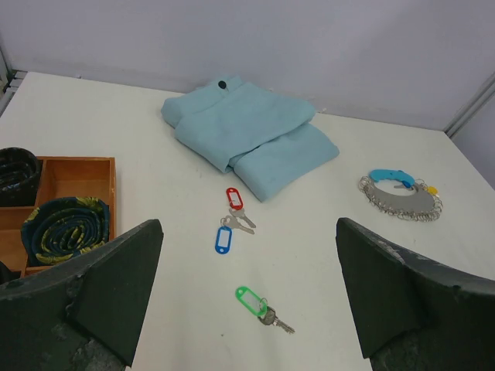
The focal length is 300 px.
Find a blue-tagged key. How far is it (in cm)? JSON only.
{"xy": [224, 238], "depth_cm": 46.4}
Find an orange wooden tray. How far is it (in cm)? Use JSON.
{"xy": [81, 176], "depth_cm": 45.5}
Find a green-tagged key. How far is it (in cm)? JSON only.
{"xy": [251, 300], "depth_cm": 41.0}
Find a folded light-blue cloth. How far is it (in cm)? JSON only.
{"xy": [249, 131], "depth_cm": 57.6}
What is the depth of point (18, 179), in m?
0.382
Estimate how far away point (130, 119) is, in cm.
58.3
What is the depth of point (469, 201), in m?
0.712
